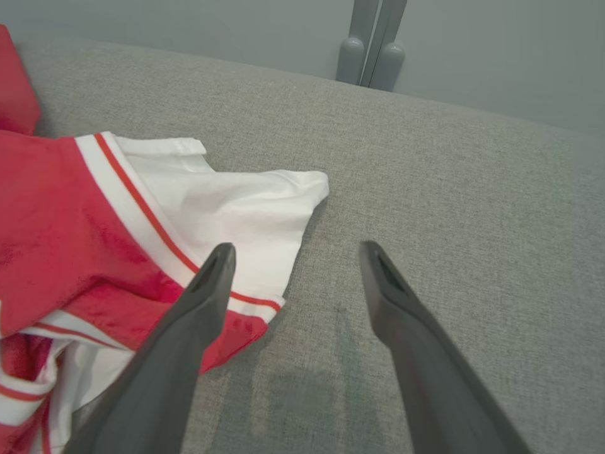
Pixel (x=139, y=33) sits 56 cm from the camera.
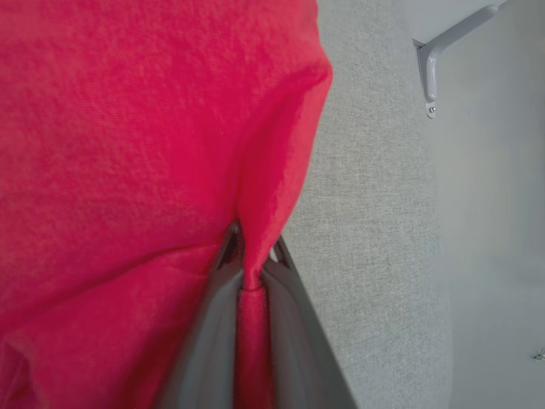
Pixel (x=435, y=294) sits 20 cm from the camera.
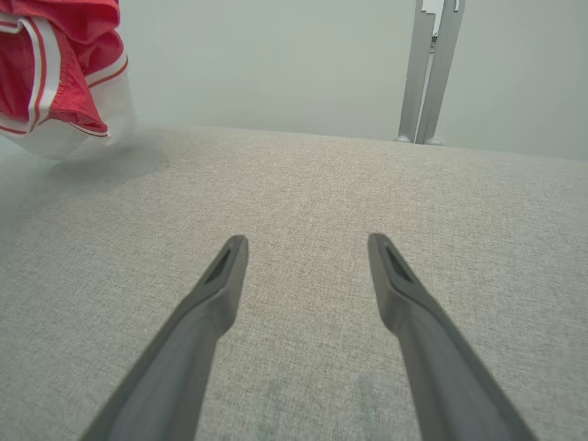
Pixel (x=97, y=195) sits 32 cm from the camera.
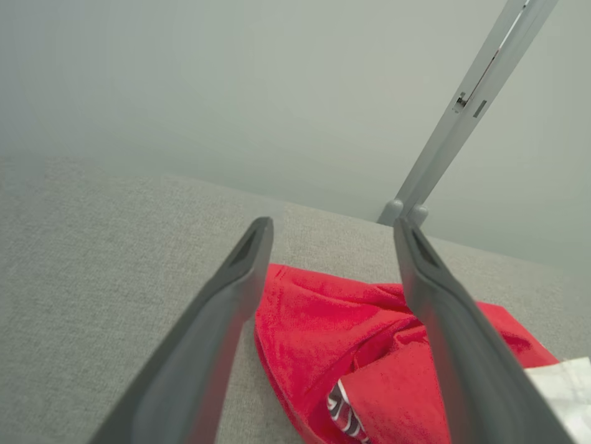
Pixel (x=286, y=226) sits 34 cm from the camera.
